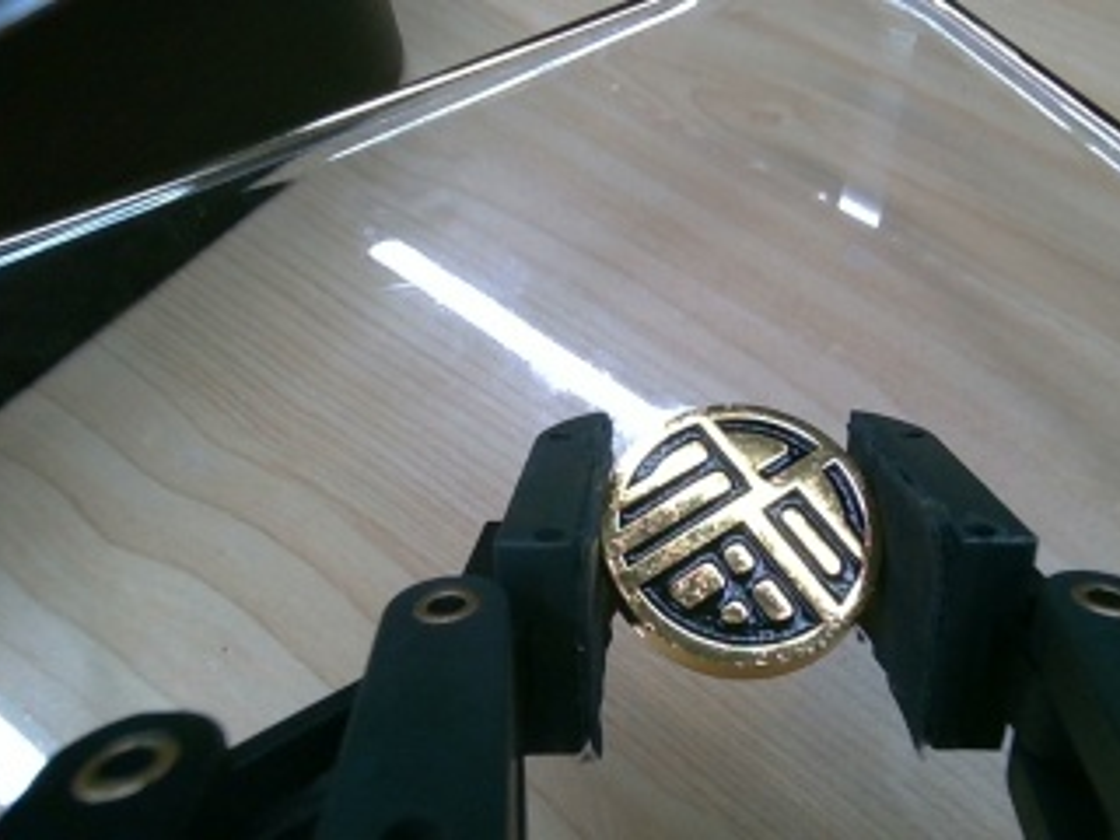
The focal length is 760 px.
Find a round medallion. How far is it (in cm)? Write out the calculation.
Location: (740, 558)
Endpoints: (738, 407), (738, 673)
Span in the image = 673 - 407 = 266 px
Actual span ~ 3.2 cm
Distance from the camera = focal length * actual span / span in the image = 760 * 3.2 / 266 = 9.1 cm
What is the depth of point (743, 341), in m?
0.18
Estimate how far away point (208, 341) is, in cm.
18.0
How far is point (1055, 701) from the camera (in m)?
0.06
